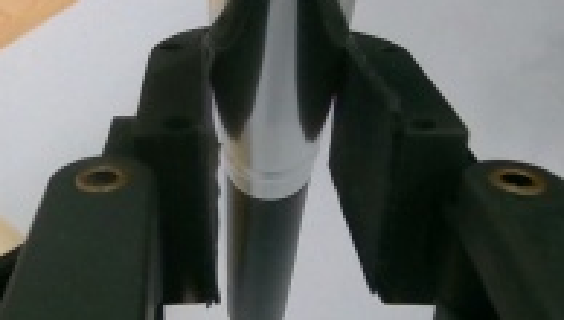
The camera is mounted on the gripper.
How much distance separates the camera from the makeup brush at 277,88? Answer: around 10.4cm
At what distance from the camera does the surface at 324,88 appear? Answer: around 10.8cm
how far is the surface at 324,88 from the makeup brush at 277,88 in real life Answer: around 0.9cm
Could you check if the surface at 27,167 is closer to the camera than 21cm? Yes or no? Answer: no
